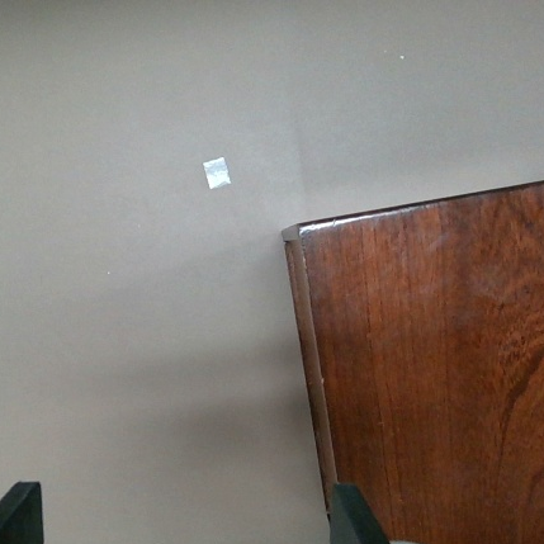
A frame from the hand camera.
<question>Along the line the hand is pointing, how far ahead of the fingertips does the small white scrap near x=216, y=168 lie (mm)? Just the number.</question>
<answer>390</answer>
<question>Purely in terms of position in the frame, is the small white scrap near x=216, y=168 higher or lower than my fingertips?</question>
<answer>higher</answer>
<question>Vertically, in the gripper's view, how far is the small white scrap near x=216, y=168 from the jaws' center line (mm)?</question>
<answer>up: 184</answer>
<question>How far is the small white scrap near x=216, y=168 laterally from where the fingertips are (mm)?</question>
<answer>right: 7</answer>
